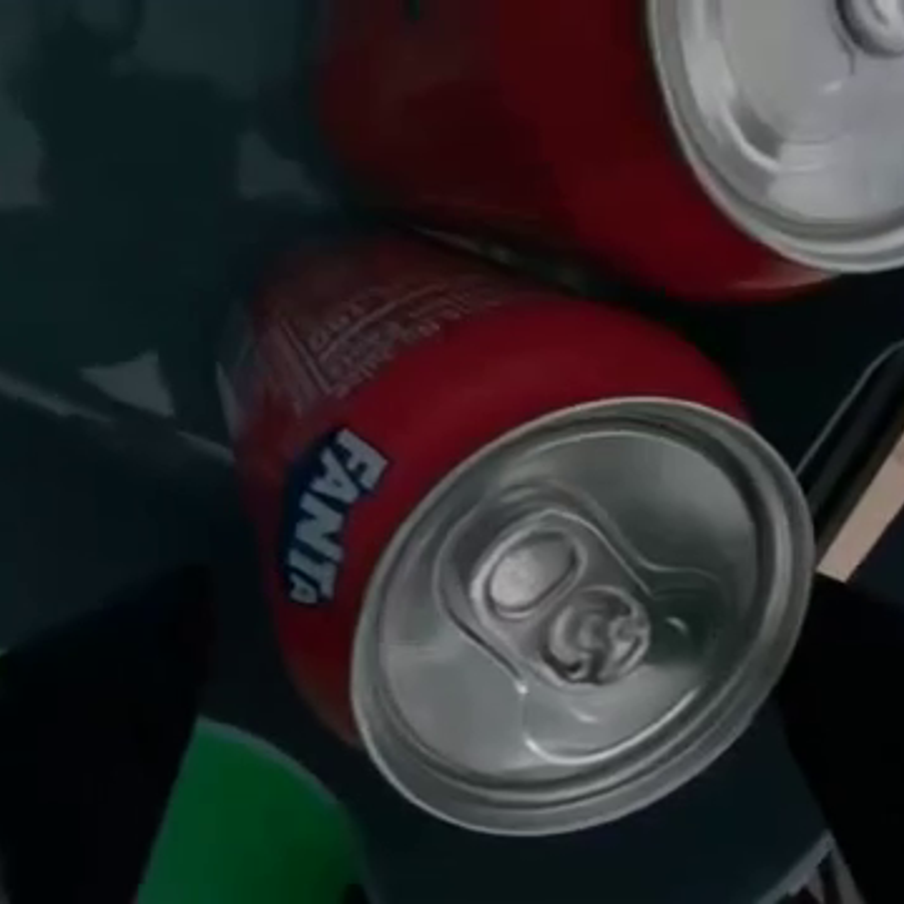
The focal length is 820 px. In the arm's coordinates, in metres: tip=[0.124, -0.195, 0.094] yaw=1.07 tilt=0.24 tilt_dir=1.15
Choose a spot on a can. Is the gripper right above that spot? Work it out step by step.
Can: pixel (533, 513)
Going straight down, the gripper lands at: (467, 594)
Gap right in the picture ≈ -0.001 m
Gap up in the picture ≈ 0.020 m
Picture right, in the arm's axes = (cos(yaw), sin(yaw)) = (cos(1.07), sin(1.07)) = (0.480, 0.877)
Picture up, in the arm's axes = (-sin(yaw), cos(yaw)) = (-0.877, 0.480)
Move = gap right × picture right + gap up × picture up = -0.001 × (0.480, 0.877) + 0.020 × (-0.877, 0.480) = (-0.018, 0.009) m
Goal = tip + move = (0.124, -0.195) + (-0.018, 0.009) = (0.106, -0.186) m
Length of the move = √((-0.018)² + 0.009²) = 0.02012 m
Lined up (within 0.02 m)? 0.02012 ≥ 0.02, so no
